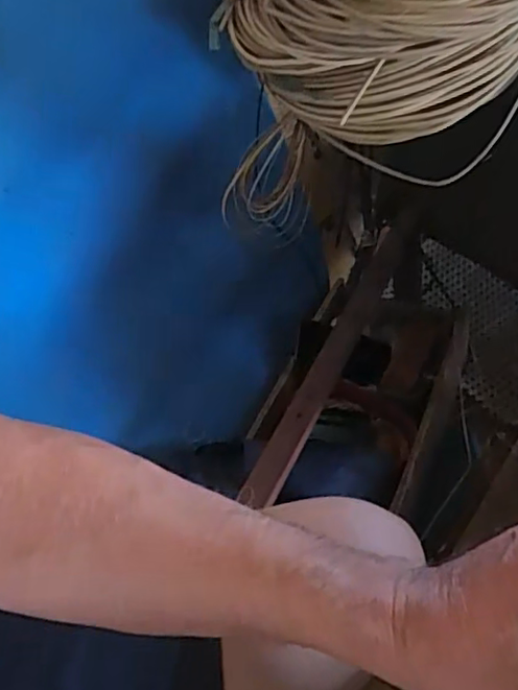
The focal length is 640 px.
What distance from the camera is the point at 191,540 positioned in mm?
298

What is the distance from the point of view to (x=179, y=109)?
2.645ft

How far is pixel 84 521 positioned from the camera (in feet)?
0.992

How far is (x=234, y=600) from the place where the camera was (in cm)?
29.1

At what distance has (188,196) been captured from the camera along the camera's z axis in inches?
33.89

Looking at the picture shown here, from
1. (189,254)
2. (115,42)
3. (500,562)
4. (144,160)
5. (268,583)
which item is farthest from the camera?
(189,254)

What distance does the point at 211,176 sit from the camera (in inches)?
33.51

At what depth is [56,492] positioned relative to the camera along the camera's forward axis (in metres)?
0.309

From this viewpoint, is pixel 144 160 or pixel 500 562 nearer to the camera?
pixel 500 562

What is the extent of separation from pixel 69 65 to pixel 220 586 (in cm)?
63.8

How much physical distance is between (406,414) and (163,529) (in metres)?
0.684

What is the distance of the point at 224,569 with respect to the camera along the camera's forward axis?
290mm

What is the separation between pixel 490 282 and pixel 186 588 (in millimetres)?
794

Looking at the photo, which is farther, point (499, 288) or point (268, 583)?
point (499, 288)

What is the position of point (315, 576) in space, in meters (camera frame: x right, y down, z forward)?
(0.025, 0.097, 0.278)

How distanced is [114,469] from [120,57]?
1.963 feet

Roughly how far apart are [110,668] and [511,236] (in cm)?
75.4

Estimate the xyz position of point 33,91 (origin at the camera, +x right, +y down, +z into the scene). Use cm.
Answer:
(-25.4, -28.8, 72.1)

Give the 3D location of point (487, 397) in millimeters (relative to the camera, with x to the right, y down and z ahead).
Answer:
(368, 83, 1015)

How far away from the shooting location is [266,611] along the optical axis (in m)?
0.287

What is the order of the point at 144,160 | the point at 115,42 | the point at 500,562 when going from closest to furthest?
the point at 500,562 → the point at 115,42 → the point at 144,160

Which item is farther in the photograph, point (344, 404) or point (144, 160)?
point (344, 404)

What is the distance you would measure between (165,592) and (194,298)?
0.678 meters
